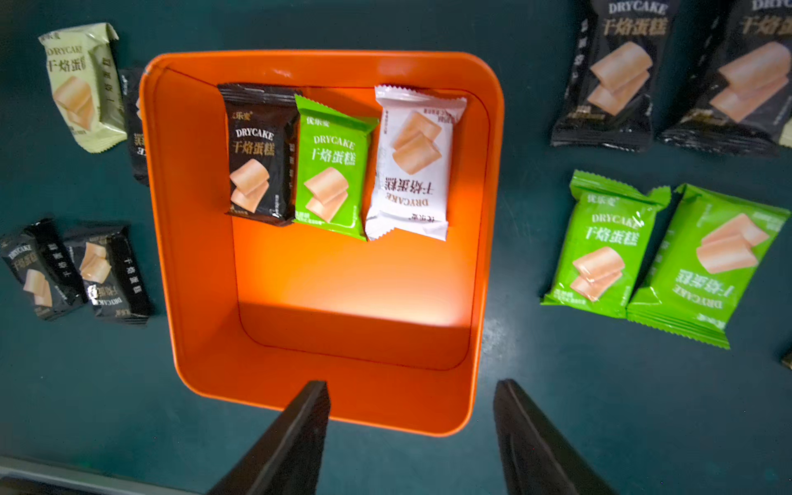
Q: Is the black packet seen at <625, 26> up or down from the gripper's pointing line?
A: Up.
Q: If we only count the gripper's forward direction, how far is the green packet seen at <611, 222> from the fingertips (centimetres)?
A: 9.1 centimetres.
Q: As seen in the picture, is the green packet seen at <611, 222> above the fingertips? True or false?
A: True.
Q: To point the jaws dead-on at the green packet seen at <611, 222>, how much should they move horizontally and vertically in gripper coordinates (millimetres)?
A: Right by 119 millimetres, up by 25 millimetres.
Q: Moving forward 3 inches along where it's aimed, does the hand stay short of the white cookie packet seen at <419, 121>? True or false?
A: True.
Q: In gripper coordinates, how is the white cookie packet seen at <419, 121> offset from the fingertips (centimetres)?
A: Right by 0.6 centimetres, up by 7.5 centimetres, forward by 11.7 centimetres.
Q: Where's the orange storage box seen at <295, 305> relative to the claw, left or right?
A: Left.
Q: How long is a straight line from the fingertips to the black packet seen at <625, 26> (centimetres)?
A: 19.8 centimetres.
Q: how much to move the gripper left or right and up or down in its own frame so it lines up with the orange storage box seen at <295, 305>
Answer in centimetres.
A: Left by 8.9 centimetres, down by 5.1 centimetres.
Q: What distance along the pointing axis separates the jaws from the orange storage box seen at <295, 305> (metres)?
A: 0.114 metres.
